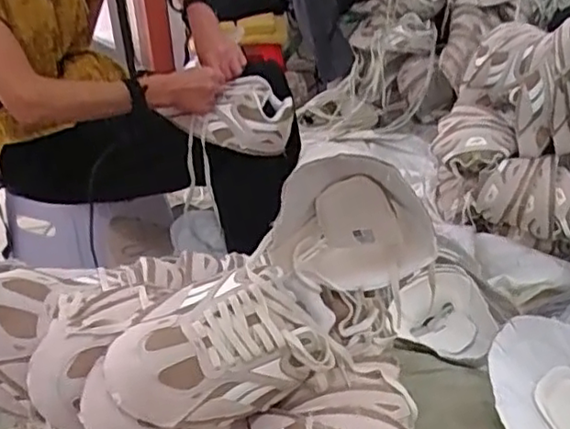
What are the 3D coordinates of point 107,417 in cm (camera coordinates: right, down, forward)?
(-14.9, 17.1, 53.3)

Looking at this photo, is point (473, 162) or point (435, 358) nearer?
point (435, 358)

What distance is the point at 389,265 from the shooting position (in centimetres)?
68.8

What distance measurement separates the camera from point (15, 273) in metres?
0.629

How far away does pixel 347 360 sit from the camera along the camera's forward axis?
664 millimetres

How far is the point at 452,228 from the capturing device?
127.0 centimetres

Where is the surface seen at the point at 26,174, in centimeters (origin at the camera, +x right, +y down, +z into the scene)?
(-42.5, -6.4, 106.3)

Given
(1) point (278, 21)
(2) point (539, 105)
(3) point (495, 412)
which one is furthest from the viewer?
(1) point (278, 21)

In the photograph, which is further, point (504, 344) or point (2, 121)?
point (2, 121)

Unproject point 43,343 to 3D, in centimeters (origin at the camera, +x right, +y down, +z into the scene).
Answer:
(-22.3, 11.9, 59.0)

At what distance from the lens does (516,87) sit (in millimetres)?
1204

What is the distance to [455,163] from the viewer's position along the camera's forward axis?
48.92 inches

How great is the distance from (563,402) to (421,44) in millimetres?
1212

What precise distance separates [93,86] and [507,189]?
0.748m

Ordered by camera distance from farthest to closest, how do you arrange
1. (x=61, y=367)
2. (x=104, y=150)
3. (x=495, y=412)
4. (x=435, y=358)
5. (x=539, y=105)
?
(x=539, y=105)
(x=104, y=150)
(x=435, y=358)
(x=495, y=412)
(x=61, y=367)

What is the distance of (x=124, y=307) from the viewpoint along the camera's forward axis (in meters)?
0.624

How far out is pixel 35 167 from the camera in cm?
104.7

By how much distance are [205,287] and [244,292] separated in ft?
0.157

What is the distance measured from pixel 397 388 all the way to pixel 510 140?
68.2cm

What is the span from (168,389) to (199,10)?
1.187 m

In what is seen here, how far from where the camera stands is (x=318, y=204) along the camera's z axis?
663 millimetres

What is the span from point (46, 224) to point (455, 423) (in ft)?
2.432

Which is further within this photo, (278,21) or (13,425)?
(278,21)
